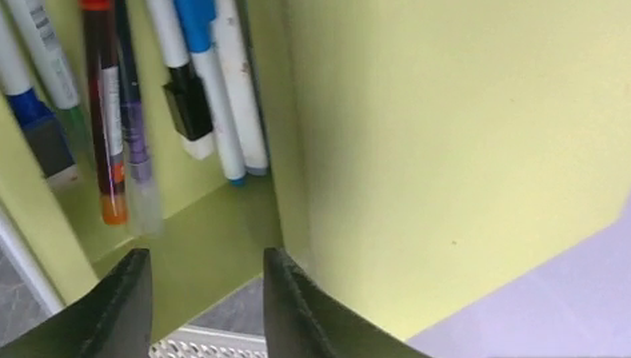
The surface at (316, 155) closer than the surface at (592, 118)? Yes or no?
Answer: yes
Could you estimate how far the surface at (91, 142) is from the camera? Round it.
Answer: 20 cm
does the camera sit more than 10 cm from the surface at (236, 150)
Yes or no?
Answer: yes
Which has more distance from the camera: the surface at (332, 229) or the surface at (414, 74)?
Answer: the surface at (332, 229)
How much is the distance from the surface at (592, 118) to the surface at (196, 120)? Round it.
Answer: 13 cm
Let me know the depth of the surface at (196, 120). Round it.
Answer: 22 cm
